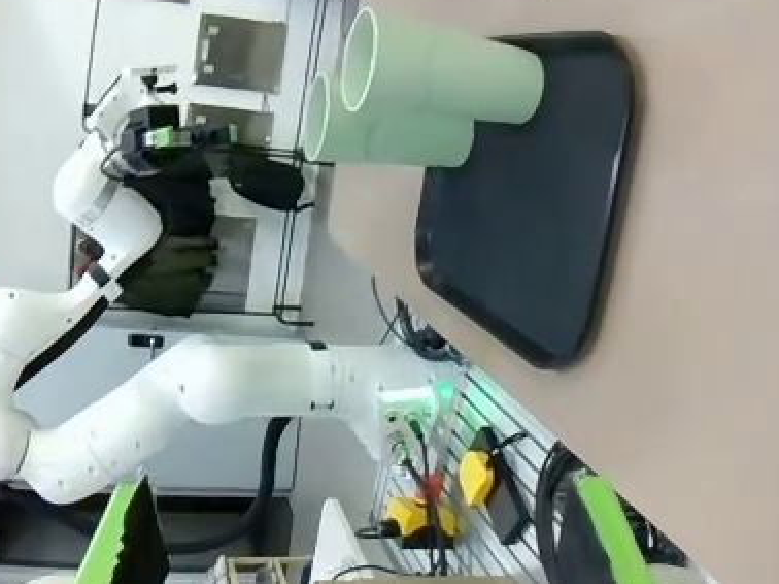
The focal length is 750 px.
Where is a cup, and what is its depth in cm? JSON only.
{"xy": [404, 65], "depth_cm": 56.2}
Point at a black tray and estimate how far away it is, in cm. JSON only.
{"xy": [518, 223], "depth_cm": 64.8}
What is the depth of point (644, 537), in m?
0.604
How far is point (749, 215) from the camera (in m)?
0.390
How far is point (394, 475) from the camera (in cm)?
122.4
